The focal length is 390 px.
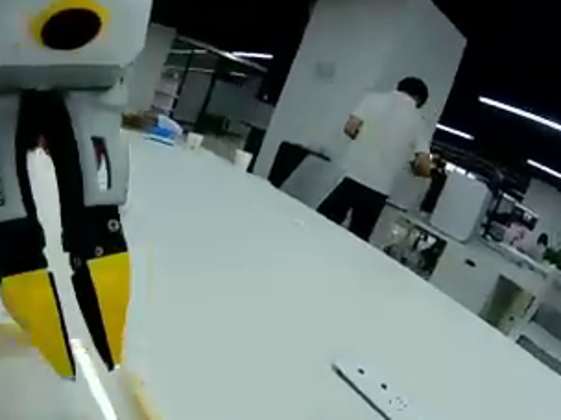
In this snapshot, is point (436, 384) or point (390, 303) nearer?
point (436, 384)

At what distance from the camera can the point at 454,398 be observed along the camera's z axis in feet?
0.872

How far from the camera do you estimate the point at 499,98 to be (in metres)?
2.619

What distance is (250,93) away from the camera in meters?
4.311

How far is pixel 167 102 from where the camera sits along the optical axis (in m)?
4.384

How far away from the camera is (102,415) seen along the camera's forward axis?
0.192m

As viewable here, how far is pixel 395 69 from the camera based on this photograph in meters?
2.394

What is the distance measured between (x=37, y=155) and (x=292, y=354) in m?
0.452

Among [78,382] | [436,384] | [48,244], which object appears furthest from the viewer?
[48,244]

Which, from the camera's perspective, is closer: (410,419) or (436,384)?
(410,419)

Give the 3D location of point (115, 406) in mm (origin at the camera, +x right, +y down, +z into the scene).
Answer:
(-101, 118, 201)

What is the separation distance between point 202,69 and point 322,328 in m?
4.535

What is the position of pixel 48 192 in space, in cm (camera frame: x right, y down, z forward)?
(-26.9, -2.8, 39.9)

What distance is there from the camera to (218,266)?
34.9cm

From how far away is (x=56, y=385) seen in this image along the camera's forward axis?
7.85 inches

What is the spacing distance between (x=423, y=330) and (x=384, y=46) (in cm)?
243.5

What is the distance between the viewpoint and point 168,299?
0.974ft

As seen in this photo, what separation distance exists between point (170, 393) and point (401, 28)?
2.607 metres

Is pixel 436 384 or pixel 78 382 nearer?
pixel 78 382

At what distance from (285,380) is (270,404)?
0.024 m

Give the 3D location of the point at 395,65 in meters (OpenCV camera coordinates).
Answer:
(0.762, -0.974, 2.384)

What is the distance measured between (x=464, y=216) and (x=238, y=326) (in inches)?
82.52

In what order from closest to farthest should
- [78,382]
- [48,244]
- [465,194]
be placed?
1. [78,382]
2. [48,244]
3. [465,194]
